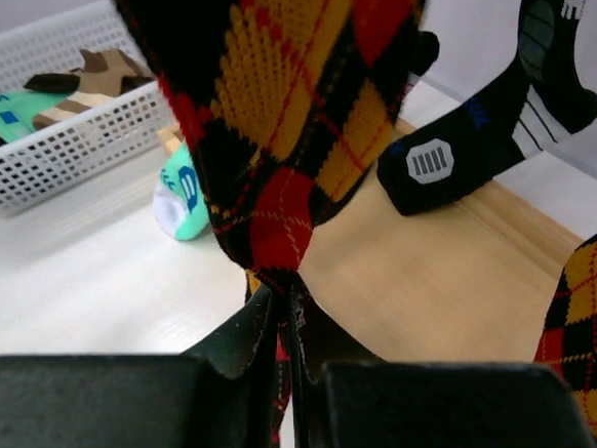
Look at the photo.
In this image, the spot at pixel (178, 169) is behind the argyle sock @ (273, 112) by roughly 0.35 m.
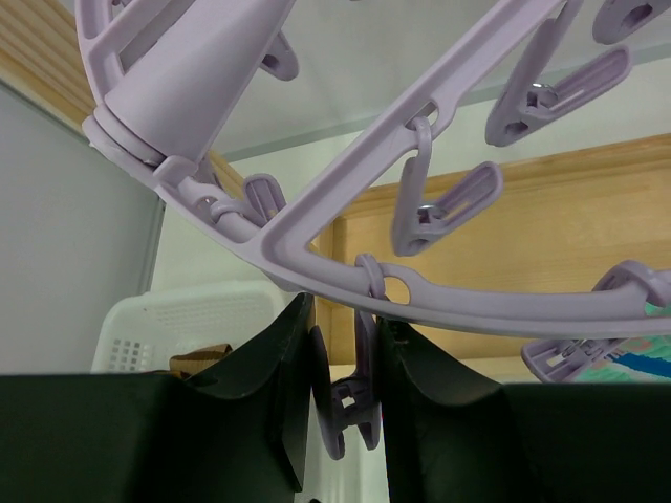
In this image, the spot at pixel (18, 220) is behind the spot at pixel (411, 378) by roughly 0.49 m.
